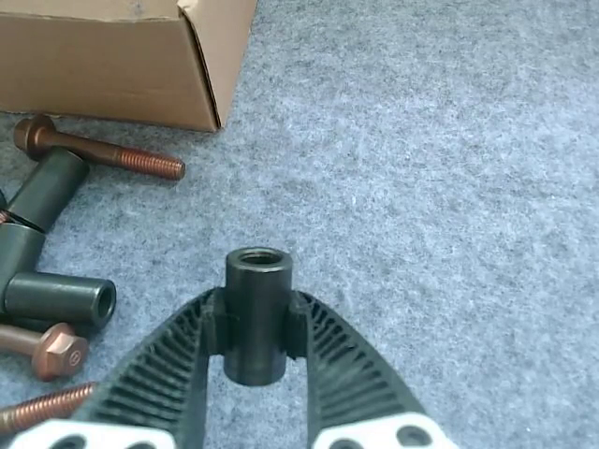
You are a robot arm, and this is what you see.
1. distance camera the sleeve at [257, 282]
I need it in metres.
approximately 0.11 metres
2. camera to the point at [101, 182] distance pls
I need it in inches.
approximately 7 inches
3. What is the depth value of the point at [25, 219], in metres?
approximately 0.16 metres
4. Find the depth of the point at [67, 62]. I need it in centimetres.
approximately 16 centimetres
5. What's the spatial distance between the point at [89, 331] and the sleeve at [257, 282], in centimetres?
approximately 8 centimetres
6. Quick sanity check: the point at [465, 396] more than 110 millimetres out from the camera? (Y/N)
Y
